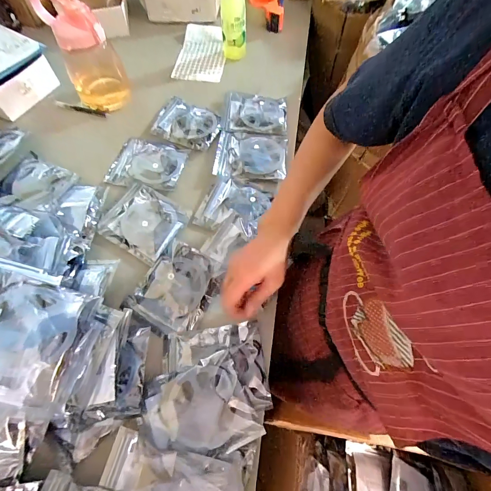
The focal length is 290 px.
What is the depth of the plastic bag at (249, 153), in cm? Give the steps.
Edges: (216, 153), (285, 160)
Physical span ≈ 14.7 cm
Span in pixels = √((285 − 216)² + (160 − 153)²) = 69 px
Depth = focal length × physical span / span in pixels = 290 × 14.7 / 69 = 61.8 cm
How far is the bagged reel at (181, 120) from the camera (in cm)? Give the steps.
Edges: (157, 112), (217, 136)
Physical span ≈ 14.2 cm
Span in pixels = √((217 − 157)² + (136 − 112)²) = 65 px
Depth = focal length × physical span / span in pixels = 290 × 14.2 / 65 = 63.4 cm
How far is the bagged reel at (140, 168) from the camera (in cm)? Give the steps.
Edges: (114, 160), (182, 171)
Physical span ≈ 14.3 cm
Span in pixels = √((182 − 114)² + (171 − 160)²) = 69 px
Depth = focal length × physical span / span in pixels = 290 × 14.3 / 69 = 60.1 cm
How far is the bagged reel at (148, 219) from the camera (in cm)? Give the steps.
Edges: (164, 196), (122, 247)
Physical span ≈ 12.4 cm
Span in pixels = √((164 − 122)² + (247 − 196)²) = 66 px
Depth = focal length × physical span / span in pixels = 290 × 12.4 / 66 = 54.5 cm
